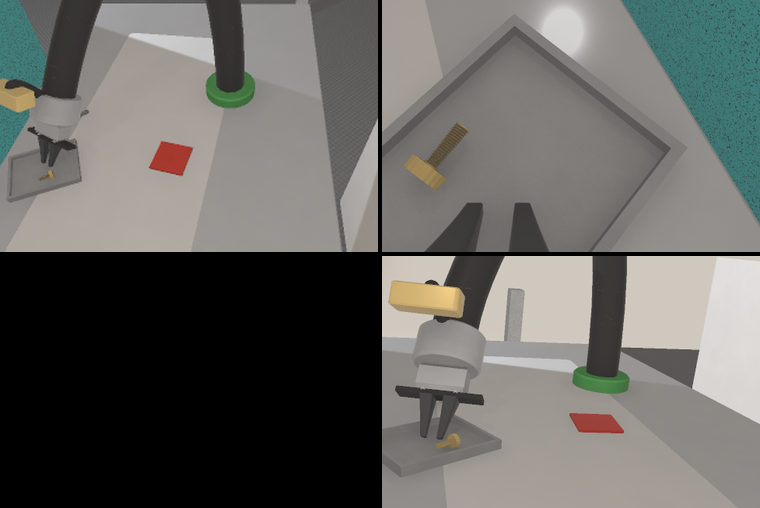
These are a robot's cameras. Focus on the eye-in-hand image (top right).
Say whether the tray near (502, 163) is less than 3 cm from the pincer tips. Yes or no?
Yes.
